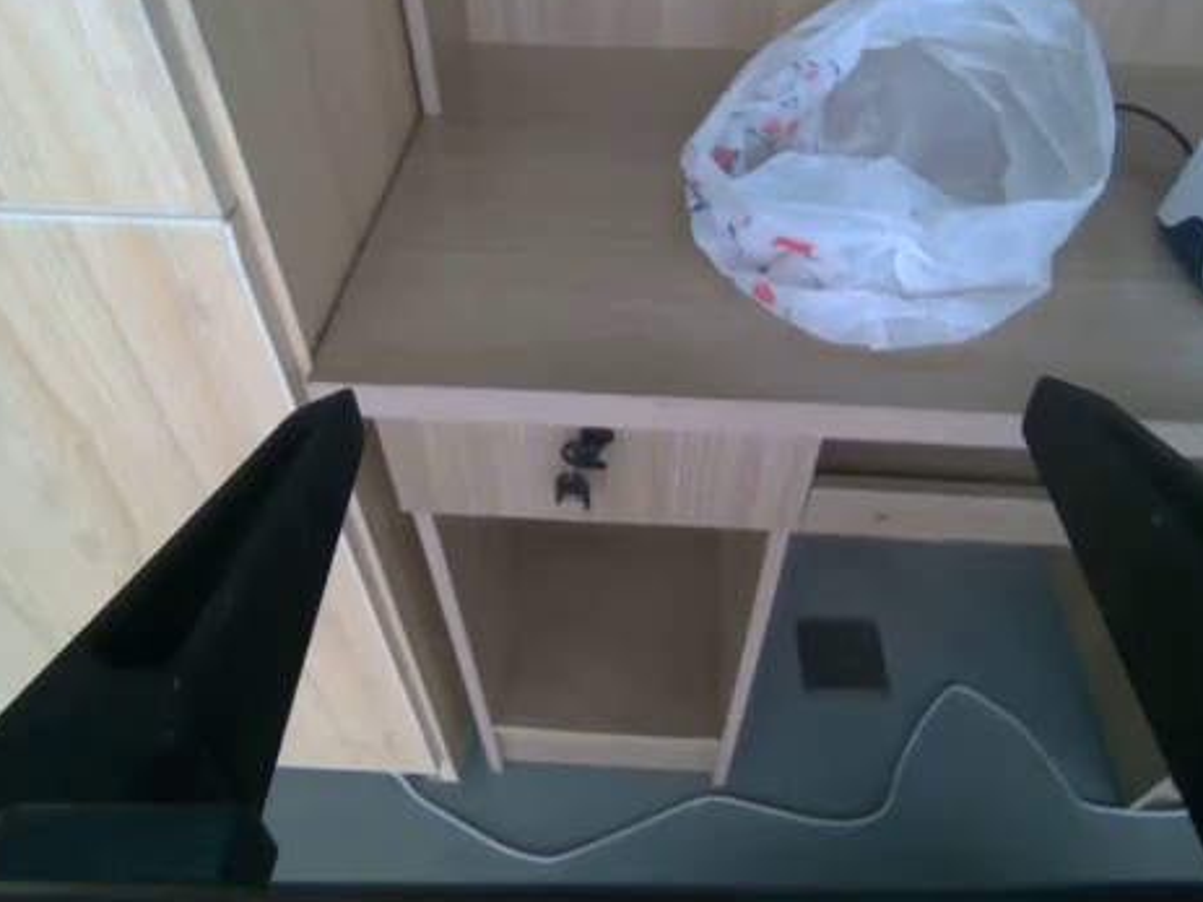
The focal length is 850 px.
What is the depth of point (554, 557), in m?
1.051
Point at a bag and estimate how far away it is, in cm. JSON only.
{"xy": [978, 159], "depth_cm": 60.2}
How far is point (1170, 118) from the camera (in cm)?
70.8
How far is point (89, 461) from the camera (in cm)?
56.6
